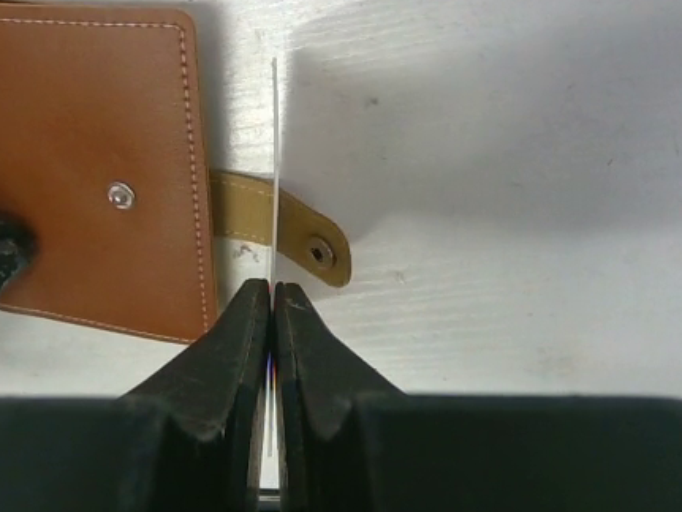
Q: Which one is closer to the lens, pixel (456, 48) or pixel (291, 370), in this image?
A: Pretty sure it's pixel (291, 370).
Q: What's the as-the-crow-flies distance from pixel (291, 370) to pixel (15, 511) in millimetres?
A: Around 64 mm.
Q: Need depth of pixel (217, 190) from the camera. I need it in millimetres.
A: 174 mm.
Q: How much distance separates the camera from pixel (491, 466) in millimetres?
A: That's 33 mm.
